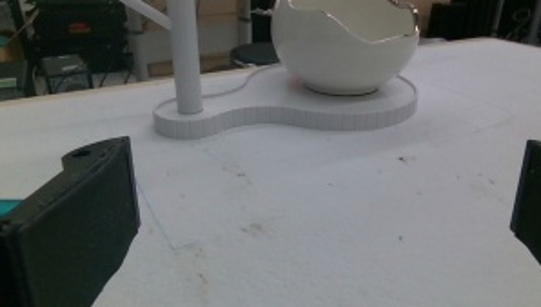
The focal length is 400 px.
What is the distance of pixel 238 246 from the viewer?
0.663 feet

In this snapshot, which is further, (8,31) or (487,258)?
(8,31)

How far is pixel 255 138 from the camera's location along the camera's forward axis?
310 millimetres

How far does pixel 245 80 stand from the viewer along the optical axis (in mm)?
395

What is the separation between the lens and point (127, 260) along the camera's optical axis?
19.4 centimetres

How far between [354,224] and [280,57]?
7.67 inches

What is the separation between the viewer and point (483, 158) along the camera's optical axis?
11.18 inches

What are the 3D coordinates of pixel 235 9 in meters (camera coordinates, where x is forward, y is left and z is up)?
(2.087, 0.188, 0.771)

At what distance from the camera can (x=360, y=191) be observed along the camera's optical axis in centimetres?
24.5

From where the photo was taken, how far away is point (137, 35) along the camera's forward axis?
1749 millimetres

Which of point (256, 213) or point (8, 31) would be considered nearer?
point (256, 213)

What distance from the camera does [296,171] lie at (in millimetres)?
267

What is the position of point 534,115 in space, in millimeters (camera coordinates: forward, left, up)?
(358, -249, 36)

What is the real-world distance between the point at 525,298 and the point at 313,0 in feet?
1.007

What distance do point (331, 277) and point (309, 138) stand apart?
14.5 cm

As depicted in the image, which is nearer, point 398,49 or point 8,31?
point 398,49

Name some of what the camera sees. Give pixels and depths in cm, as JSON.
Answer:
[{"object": "side branch", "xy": [137, 6], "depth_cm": 27.4}]

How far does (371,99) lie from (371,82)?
18 millimetres
